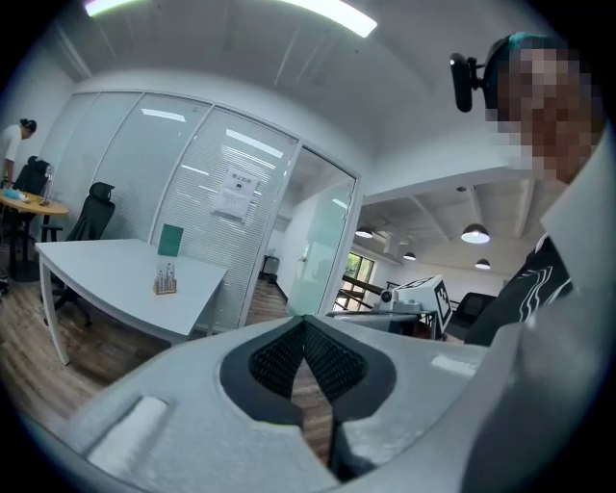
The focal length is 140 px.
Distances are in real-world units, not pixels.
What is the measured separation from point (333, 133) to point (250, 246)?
187.4cm

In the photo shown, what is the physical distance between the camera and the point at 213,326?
1.231m

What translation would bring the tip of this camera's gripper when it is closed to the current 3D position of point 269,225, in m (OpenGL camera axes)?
(-0.381, 0.243, -1.357)

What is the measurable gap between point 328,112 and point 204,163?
6.021 feet

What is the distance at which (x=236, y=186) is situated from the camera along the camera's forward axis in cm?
130.3

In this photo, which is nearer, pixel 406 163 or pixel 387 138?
pixel 406 163

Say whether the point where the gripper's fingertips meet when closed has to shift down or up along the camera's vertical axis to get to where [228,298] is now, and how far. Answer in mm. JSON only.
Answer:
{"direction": "down", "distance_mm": 495}

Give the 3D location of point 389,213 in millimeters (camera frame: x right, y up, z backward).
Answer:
(2776, 1033, -4418)

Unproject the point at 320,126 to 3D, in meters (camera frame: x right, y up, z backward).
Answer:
(0.202, 1.601, -1.656)

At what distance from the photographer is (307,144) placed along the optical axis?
1581 millimetres

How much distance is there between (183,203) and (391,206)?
487.3 cm

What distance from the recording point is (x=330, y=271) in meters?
1.858

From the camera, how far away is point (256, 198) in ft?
4.619

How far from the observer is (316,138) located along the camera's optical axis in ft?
5.360

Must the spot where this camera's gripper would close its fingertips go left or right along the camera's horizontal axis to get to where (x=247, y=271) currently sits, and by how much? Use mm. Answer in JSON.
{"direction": "left", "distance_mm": 599}

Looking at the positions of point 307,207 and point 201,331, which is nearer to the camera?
point 201,331

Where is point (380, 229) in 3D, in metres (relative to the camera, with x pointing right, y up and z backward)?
(2.573, 0.502, -4.688)

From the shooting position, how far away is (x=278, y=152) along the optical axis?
1.472 m

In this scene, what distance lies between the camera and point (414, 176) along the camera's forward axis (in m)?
1.343

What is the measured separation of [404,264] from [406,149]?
4.802 meters

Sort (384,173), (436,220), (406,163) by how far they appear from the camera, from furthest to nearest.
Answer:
1. (436,220)
2. (384,173)
3. (406,163)

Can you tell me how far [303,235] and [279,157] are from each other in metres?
1.643

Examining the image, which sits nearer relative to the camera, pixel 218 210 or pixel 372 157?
pixel 218 210

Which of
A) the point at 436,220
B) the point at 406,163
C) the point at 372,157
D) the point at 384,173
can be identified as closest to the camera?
the point at 406,163

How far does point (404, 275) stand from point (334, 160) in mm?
5186

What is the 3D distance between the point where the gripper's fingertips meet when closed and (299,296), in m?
2.339

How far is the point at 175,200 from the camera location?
42.69 inches
